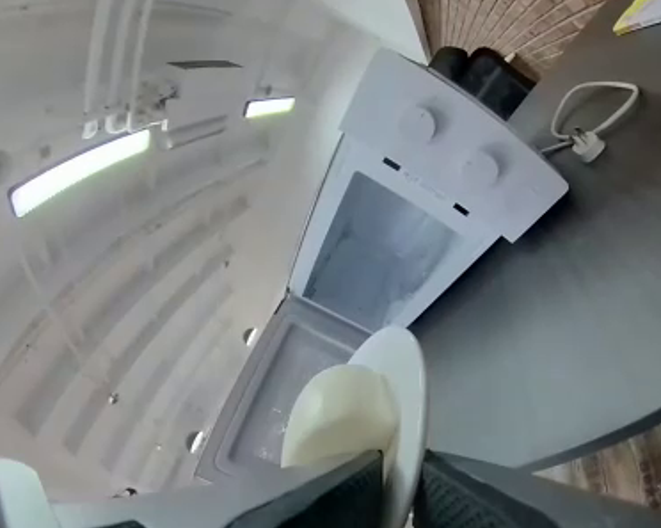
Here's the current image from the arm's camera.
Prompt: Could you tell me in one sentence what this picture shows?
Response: A gripper holds a white plate with a pale, rounded item on it in front of a small white appliance with two knobs and an open door, in a room with ceiling lights.

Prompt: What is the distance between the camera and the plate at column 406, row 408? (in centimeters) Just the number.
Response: 9.3

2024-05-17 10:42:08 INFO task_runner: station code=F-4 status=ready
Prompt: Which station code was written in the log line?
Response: Station code F-4

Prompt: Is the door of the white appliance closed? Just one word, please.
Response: No

